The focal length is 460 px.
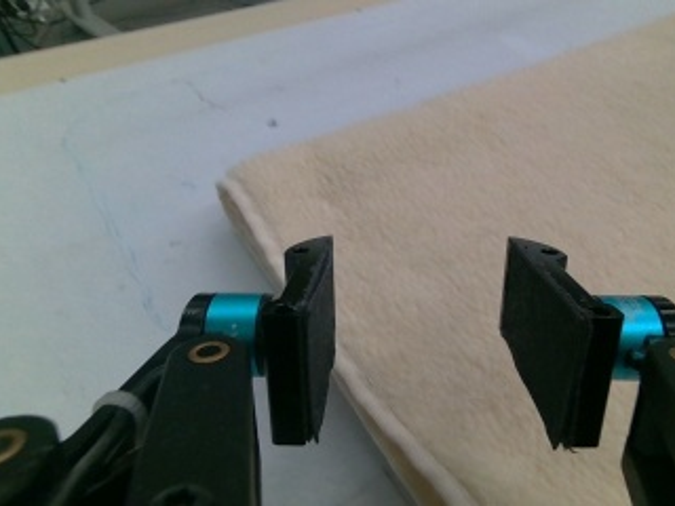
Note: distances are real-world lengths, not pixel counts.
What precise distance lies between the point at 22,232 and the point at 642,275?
0.241 m

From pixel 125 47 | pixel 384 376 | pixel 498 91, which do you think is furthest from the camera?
pixel 125 47

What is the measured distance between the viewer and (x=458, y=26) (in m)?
0.326

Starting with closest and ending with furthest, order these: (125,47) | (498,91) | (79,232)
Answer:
1. (79,232)
2. (498,91)
3. (125,47)

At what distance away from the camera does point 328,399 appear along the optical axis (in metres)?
0.151

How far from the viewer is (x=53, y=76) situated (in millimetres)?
270

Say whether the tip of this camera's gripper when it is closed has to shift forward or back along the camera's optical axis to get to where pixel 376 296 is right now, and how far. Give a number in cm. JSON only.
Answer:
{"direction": "forward", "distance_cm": 4.2}

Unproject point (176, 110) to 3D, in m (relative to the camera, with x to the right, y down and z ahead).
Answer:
(-0.085, -0.076, 0.252)

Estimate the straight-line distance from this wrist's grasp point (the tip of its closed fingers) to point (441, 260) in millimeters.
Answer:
53

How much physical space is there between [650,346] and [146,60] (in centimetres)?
30.2

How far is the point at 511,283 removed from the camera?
0.096 meters

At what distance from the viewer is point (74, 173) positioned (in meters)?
0.219

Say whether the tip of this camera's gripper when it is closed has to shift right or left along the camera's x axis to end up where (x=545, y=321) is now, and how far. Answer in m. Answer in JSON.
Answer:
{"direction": "right", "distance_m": 0.019}

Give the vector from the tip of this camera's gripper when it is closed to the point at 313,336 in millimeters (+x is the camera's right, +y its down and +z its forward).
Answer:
(-23, 7, -33)

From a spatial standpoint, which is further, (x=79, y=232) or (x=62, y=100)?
(x=62, y=100)

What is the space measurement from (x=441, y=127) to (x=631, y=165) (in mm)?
86

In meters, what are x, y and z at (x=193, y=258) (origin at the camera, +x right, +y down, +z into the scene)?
(-0.057, 0.002, 0.188)

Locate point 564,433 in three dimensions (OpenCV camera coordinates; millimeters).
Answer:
(38, 30, 73)

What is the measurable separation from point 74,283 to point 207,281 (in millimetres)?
49

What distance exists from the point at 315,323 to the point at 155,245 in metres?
0.132

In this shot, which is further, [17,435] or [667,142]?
[667,142]

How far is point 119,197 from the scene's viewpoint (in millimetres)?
210

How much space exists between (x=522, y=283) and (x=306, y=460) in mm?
88

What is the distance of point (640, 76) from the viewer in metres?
0.236

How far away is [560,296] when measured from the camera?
0.076 meters

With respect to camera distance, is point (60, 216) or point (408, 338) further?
point (60, 216)

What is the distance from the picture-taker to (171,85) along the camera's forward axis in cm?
26.7
